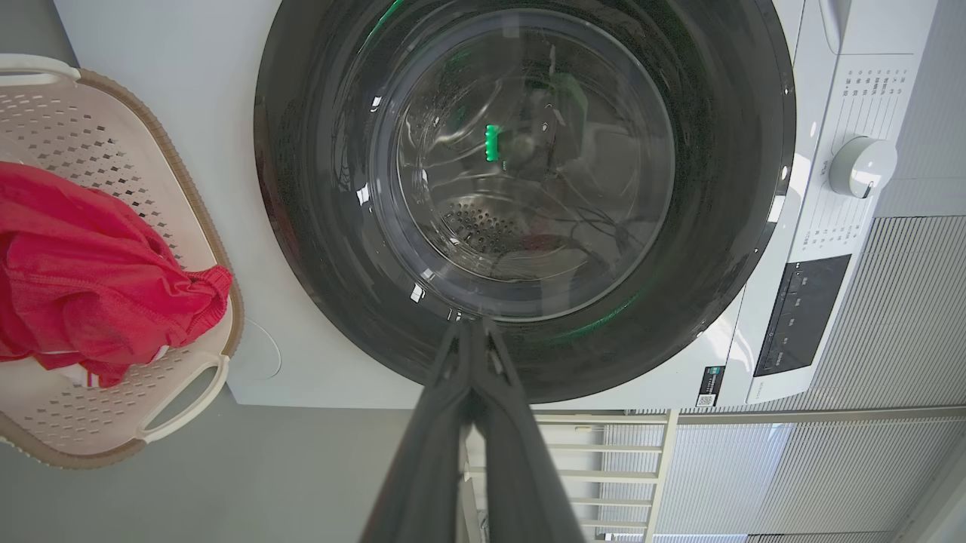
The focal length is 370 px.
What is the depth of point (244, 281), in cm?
41.9
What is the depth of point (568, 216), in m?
0.362
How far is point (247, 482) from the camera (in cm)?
54.6
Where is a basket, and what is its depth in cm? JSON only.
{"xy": [75, 121], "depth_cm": 29.2}
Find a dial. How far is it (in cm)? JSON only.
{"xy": [863, 163], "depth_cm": 29.4}
